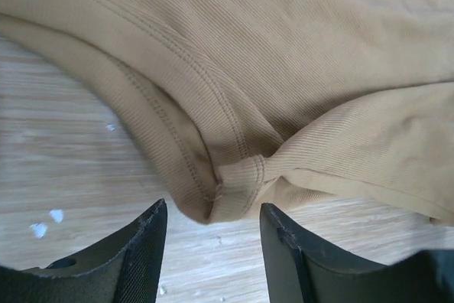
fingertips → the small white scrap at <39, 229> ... 88 millimetres
